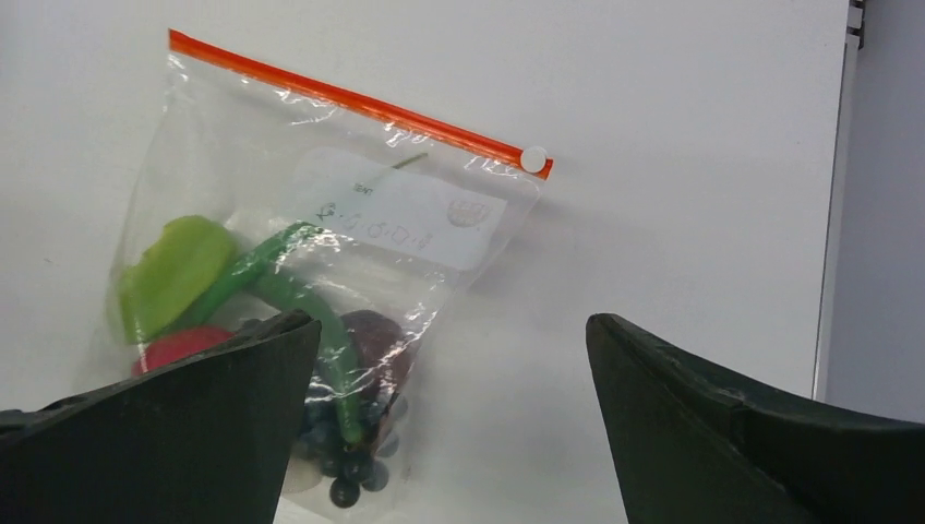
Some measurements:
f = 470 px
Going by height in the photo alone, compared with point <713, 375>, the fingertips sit higher.
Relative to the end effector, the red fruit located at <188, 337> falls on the left.
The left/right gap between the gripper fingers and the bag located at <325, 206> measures 10.2 centimetres to the left.
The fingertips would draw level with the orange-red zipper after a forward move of 20.0 centimetres.
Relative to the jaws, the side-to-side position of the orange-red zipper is 5.9 centimetres to the left.
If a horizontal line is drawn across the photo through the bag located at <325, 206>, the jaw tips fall below it.
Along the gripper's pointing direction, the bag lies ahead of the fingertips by 18.4 centimetres.
